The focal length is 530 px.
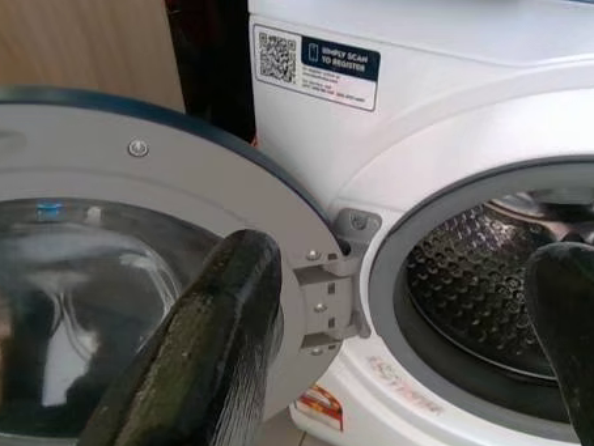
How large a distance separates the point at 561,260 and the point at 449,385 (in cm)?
49.3

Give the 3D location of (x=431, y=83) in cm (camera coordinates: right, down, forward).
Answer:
(8.3, -8.6, 32.7)

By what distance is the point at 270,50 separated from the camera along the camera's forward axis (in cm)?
36.3

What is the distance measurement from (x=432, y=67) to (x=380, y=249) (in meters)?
0.17

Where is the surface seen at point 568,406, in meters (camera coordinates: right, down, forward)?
(0.045, 0.030, 0.084)

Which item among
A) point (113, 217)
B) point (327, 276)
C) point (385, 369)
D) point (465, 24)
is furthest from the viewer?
point (385, 369)

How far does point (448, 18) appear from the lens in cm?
30.1

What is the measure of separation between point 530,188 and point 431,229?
3.27 inches

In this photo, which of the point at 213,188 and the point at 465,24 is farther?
the point at 213,188

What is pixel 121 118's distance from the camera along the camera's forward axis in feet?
1.03

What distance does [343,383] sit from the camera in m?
0.58

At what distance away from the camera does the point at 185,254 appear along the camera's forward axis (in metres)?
0.38

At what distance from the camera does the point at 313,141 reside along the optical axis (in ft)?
1.28

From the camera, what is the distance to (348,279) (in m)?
0.45

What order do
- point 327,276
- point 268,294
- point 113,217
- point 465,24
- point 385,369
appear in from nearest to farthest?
point 268,294, point 465,24, point 113,217, point 327,276, point 385,369

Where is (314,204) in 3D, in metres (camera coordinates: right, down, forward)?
(0.014, -0.013, 0.393)

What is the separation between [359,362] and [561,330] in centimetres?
48.6

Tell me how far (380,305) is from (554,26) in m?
0.28

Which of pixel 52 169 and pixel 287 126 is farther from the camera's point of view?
pixel 287 126

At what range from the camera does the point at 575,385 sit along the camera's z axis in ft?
0.27

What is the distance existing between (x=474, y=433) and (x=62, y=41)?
622 millimetres

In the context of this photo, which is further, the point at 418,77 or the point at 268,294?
the point at 418,77

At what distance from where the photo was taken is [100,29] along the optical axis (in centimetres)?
58.0
